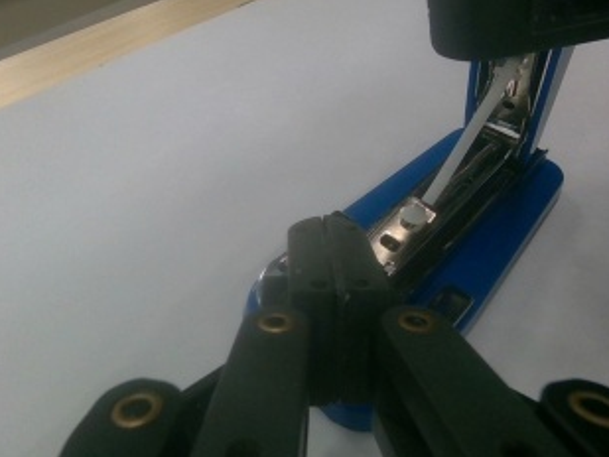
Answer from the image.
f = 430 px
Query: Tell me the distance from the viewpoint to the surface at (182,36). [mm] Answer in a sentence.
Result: It's roughly 266 mm from the lens.
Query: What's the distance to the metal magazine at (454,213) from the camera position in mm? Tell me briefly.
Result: Approximately 134 mm.
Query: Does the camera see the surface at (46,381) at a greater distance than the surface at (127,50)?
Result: no
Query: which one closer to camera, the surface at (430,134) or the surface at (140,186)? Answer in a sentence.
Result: The surface at (140,186) is closer to the camera.
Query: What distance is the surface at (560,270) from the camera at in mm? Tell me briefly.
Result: 156 mm from the camera.
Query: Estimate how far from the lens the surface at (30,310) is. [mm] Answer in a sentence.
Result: It's roughly 139 mm from the lens.
